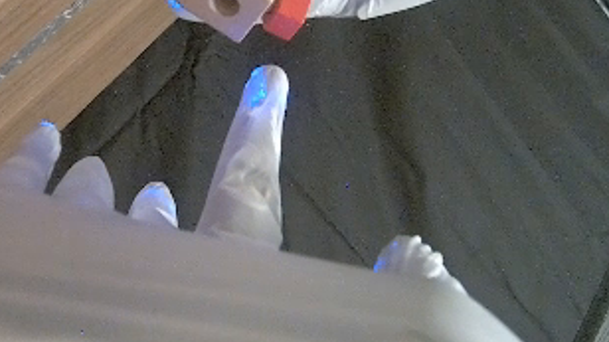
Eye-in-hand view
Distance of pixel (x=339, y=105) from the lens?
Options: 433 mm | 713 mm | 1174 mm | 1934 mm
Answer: 713 mm
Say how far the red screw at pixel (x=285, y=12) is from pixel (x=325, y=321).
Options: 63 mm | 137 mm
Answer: 137 mm
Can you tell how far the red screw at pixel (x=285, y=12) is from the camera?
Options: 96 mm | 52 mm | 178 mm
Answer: 178 mm
